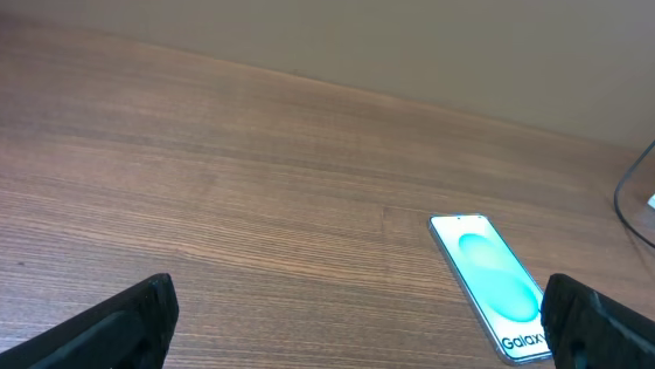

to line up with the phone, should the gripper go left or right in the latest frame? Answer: Right.
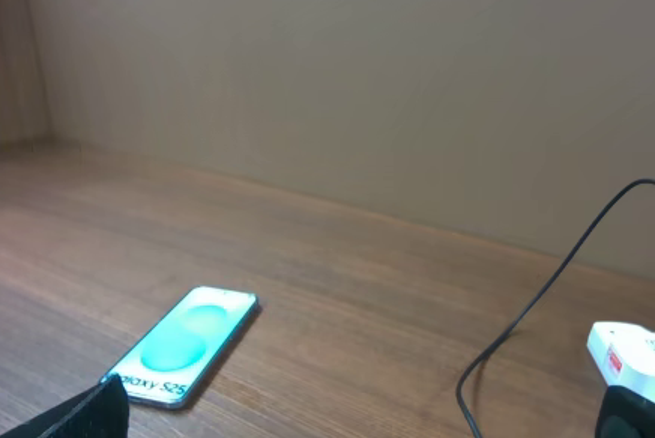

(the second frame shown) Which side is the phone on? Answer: Left.
